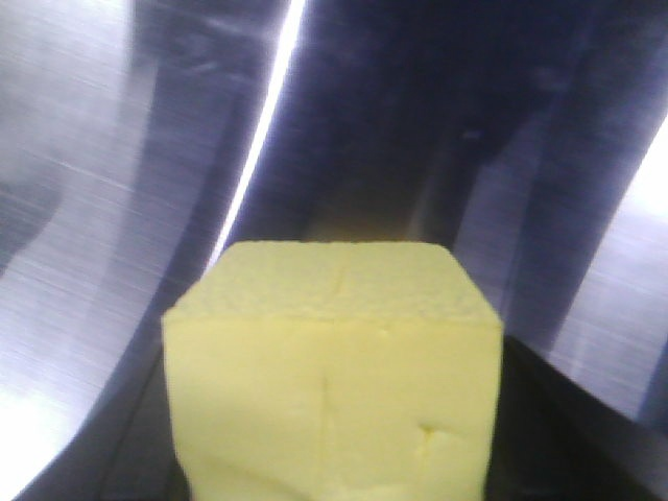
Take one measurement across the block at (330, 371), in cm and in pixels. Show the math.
Actual size ~ 4.9 cm
Edges: (164, 371), (501, 371)
Apparent size = 501 - 164 = 337 px
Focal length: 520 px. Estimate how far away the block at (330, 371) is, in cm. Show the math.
Distance = focal length * actual size / apparent size = 520 * 4.9 / 337 = 7.6 cm
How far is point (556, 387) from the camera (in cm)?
8.2
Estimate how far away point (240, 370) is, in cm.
7.4
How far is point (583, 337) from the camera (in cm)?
17.4
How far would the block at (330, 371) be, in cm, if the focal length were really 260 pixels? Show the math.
Distance = focal length * actual size / apparent size = 260 * 4.9 / 337 = 3.8 cm
